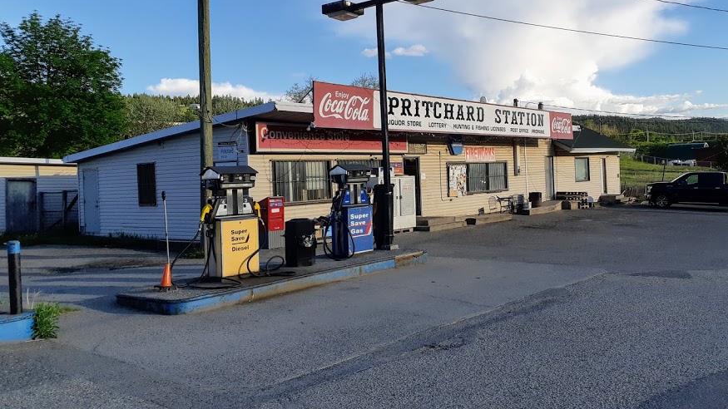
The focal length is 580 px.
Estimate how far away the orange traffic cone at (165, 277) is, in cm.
853.9
